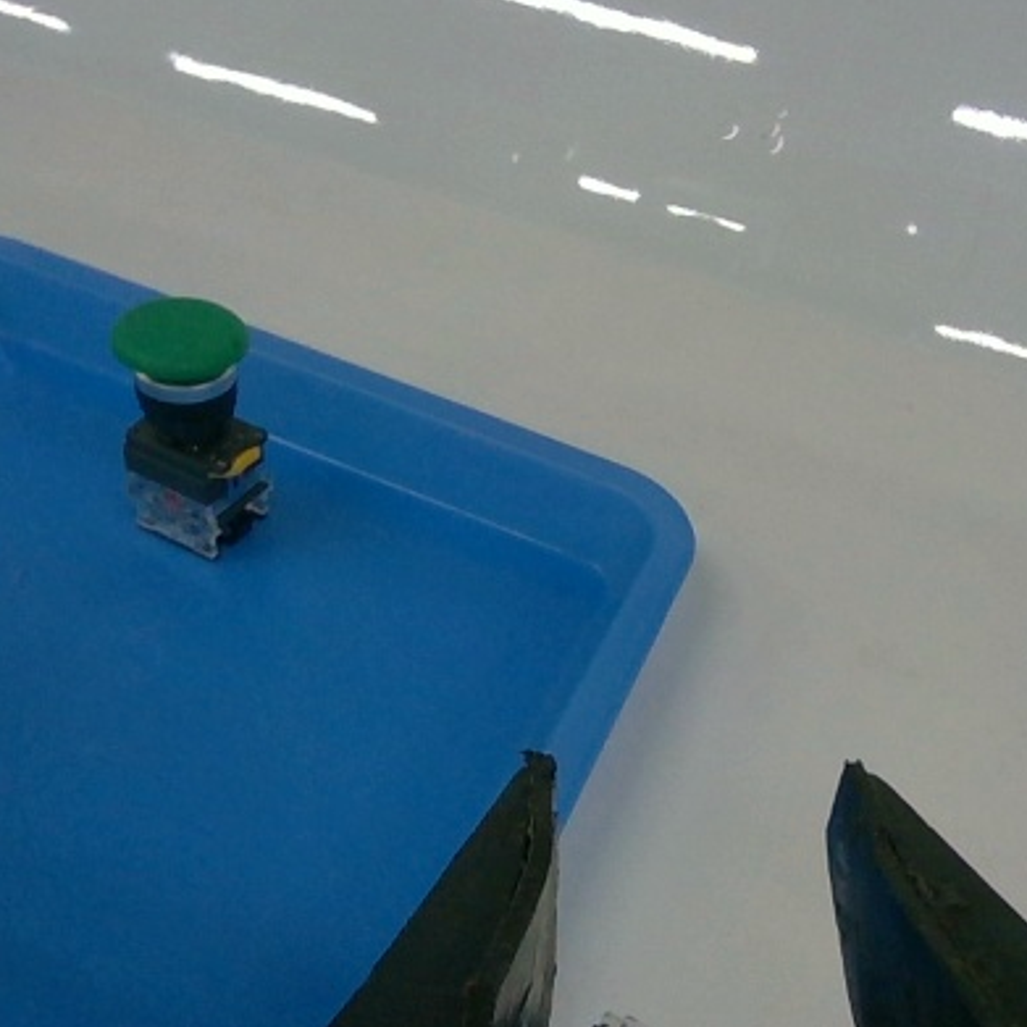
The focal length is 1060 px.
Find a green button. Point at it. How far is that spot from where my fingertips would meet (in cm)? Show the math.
Where the fingertips would meet: at (689, 802), depth ≈ 10.1 cm
Green button: at (187, 342), depth ≈ 30.1 cm
Ahead = object depth - fingertip depth = 30.1 - 10.1 = 20.0 cm
Right of the fingertips ≈ -12.5 cm
Down from the fingertips ≈ -8.6 cm
Total distance = sqrt(ahead^2 + right^2 + down^2) = sqrt(20.0^2 + (-12.5)^2 + (-8.6)^2) = 25.1 cm
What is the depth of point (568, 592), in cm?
35.9
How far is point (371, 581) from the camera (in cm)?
34.7
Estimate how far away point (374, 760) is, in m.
0.299
